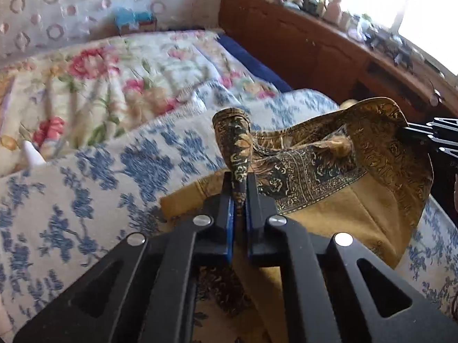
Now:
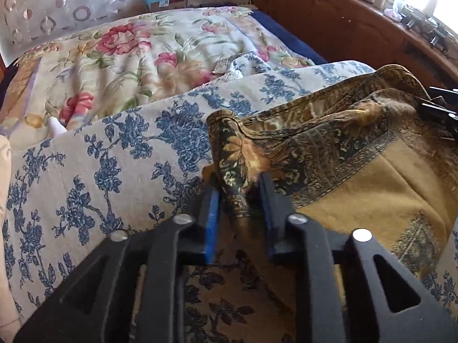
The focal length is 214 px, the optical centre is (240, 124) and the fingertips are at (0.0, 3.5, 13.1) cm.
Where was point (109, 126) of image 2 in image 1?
[81, 160]
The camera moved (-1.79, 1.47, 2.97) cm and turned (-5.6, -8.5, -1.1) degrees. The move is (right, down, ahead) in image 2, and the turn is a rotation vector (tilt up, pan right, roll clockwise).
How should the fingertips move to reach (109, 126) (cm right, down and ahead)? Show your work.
Match in image 1: (81, 160)
Lens distortion: too large to triangulate
Estimated depth: about 17.2 cm
Right of the camera: about -12.1 cm
Down from the camera: about 0.2 cm
From the fingertips = (right, down, depth) - fingertips = (-12.1, 0.2, 17.2) - (0.0, 3.5, 13.1) = (-12.1, -3.3, 4.1) cm
Would the fingertips close on that exact spot? no
